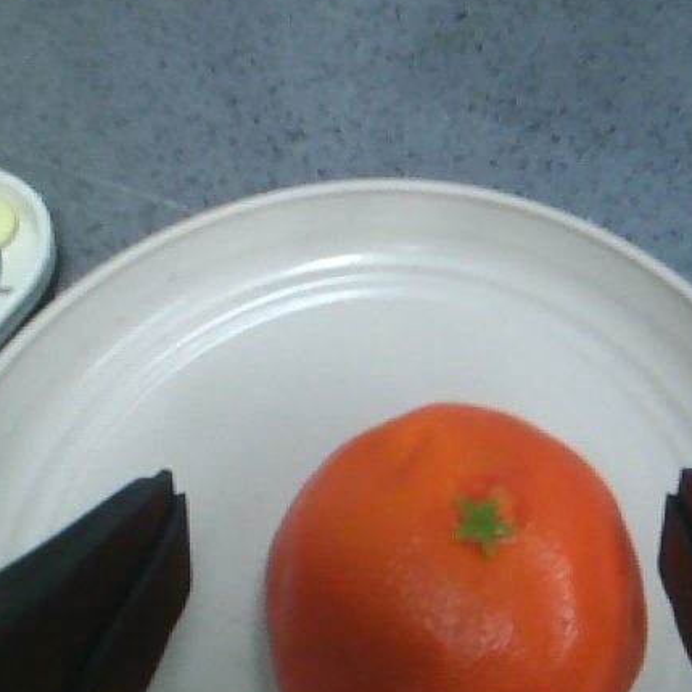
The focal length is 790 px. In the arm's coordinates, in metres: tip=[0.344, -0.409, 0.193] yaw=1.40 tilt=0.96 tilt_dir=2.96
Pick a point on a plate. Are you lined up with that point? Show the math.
Plate: pixel (295, 317)
Spot straight below the gripper: (417, 585)
Offset right in the picture ≈ -0.031 m
Offset up in the picture ≈ 0.082 m
Picture right, in the arm's axes = (cos(yaw), sin(yaw)) = (cos(1.40), sin(1.40)) = (0.170, 0.985)
Picture up, in the arm's axes = (-sin(yaw), cos(yaw)) = (-0.985, 0.170)
Move = offset right × picture right + offset up × picture up = -0.031 × (0.170, 0.985) + 0.082 × (-0.985, 0.170) = (-0.086, -0.017) m
New position = tip + move = (0.344, -0.409) + (-0.086, -0.017) = (0.258, -0.426) m
Distance to move = √((-0.086)² + (-0.017)²) = 0.088 m
Lined up (within 0.02 m)? 0.088 ≥ 0.02, so no
